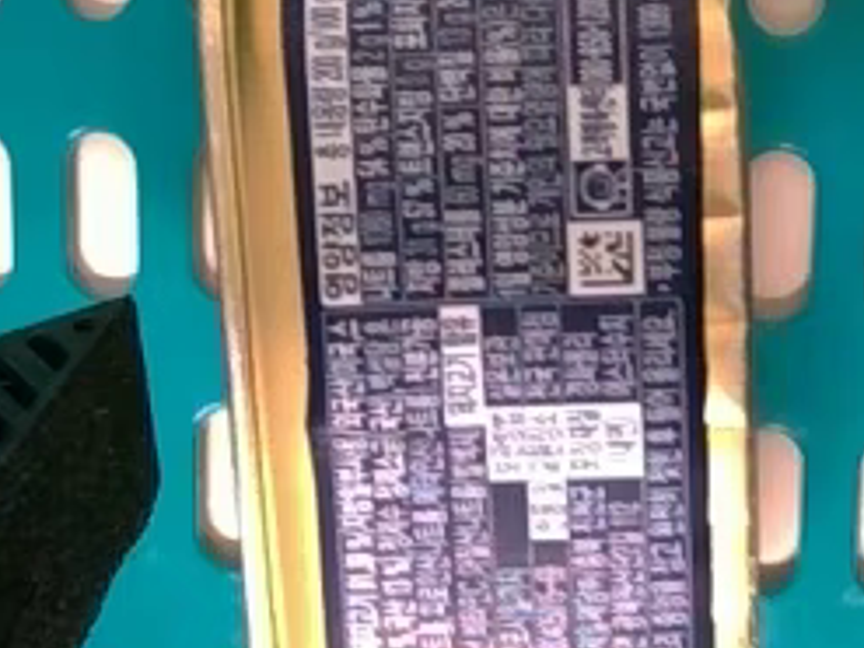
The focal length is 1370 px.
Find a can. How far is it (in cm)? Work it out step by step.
Pixel: (477, 138)
Endpoints: (226, 352), (745, 309)
Size in the image = √((745 - 226)² + (352 - 309)²) = 521 px
Actual size ≈ 5.0 cm
Depth = focal length · actual size / size in the image = 1370 · 5.0 / 521 = 13.1 cm
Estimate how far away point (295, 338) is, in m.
0.132
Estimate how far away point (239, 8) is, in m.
0.130
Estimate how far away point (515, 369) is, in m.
0.132
